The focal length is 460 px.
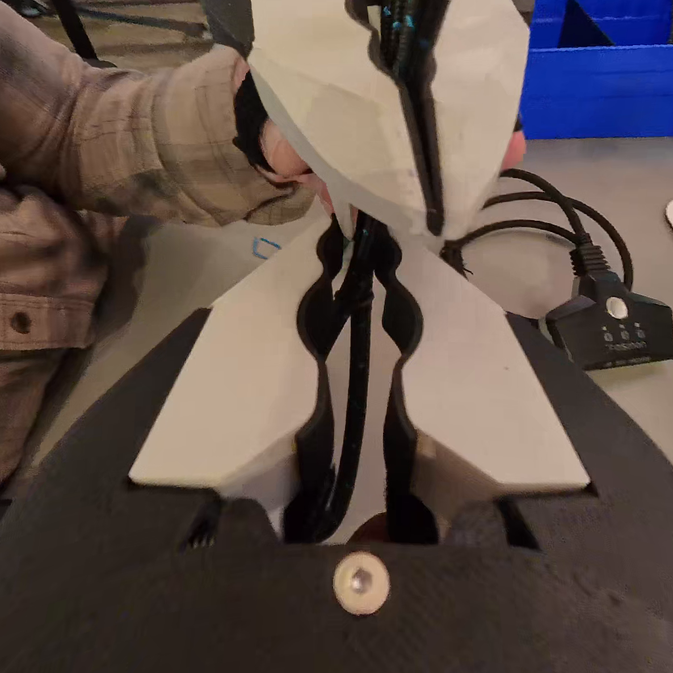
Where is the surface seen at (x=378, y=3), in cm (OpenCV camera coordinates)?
(1.3, -10.4, 12.6)

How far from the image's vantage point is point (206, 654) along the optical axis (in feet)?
0.165

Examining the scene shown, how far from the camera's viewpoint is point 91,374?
0.347 meters

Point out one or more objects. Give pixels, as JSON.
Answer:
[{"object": "braided cable", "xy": [361, 343]}]

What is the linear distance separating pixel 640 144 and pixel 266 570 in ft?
1.831

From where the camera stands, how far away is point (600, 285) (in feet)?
0.953

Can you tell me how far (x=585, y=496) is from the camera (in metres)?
0.065

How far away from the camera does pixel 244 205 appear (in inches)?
11.08

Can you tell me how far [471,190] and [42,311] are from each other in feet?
0.971

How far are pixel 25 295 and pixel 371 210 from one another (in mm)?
278

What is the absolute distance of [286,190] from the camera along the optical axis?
25.8 cm

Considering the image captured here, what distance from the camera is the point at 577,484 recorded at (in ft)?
0.217

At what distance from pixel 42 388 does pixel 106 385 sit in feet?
0.127

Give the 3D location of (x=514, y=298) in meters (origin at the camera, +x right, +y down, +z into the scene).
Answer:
(0.141, -0.033, 0.350)

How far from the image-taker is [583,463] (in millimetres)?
68
